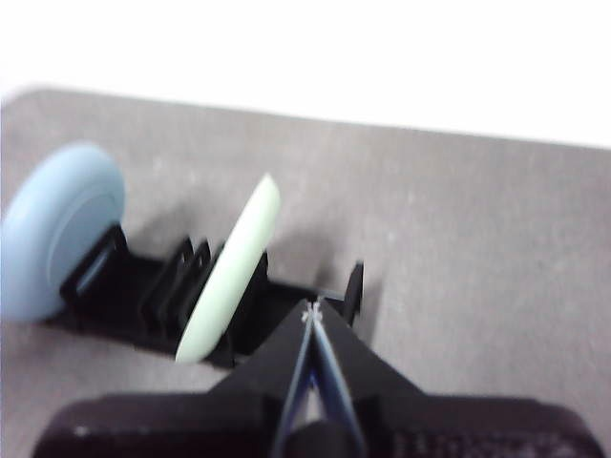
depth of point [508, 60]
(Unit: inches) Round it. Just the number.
27

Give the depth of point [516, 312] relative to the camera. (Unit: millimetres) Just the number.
503

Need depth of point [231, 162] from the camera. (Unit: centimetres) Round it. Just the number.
74

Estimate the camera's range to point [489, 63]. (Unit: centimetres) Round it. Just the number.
69

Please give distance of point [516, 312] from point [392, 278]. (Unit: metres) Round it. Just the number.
0.15

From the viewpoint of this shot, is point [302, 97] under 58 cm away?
no

